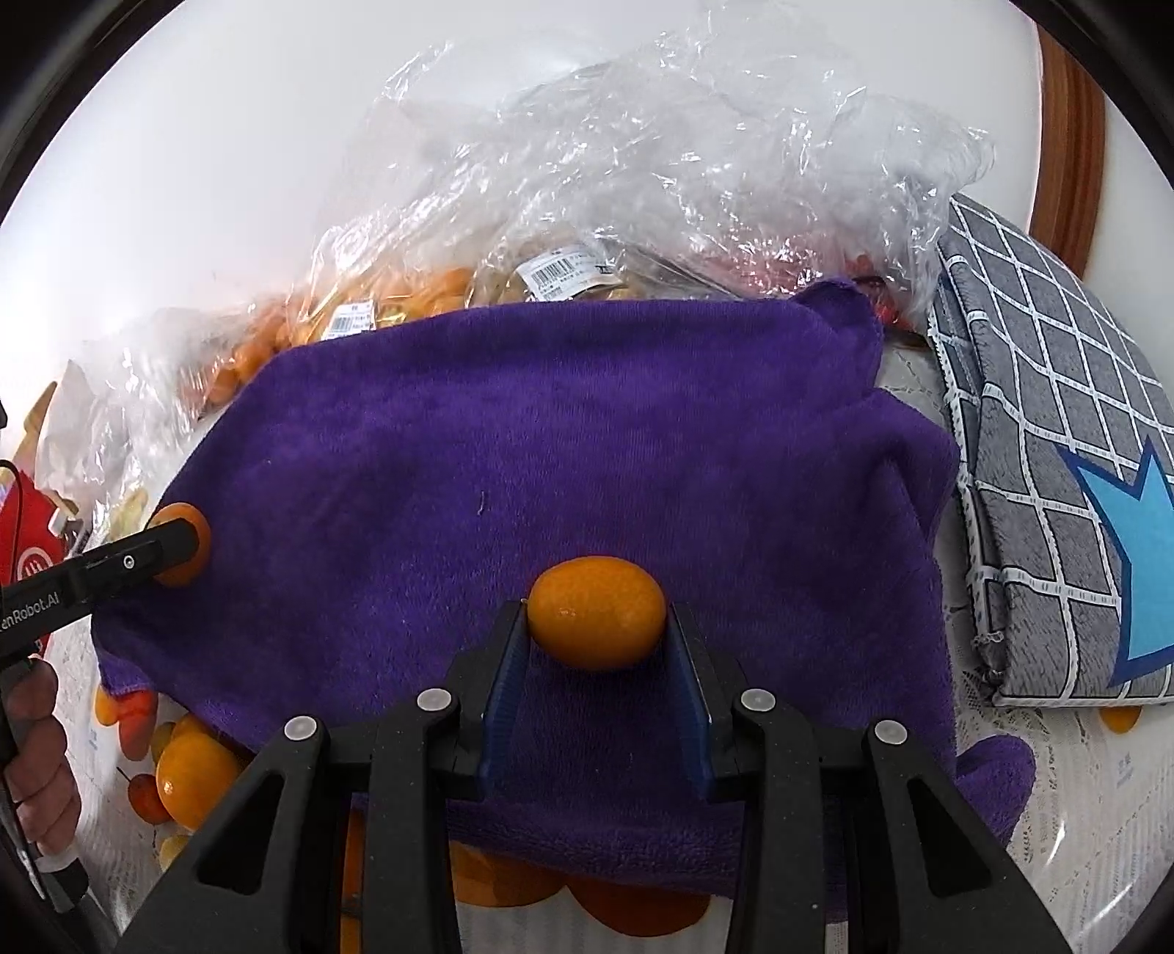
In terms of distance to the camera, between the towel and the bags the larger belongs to the bags.
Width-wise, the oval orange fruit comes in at 4cm.
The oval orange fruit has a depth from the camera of 10cm.
